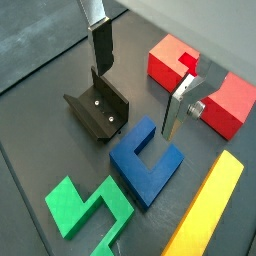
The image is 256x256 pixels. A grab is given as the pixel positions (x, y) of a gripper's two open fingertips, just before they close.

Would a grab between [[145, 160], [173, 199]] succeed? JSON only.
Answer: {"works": true}

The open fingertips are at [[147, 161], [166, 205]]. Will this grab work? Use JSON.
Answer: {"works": true}

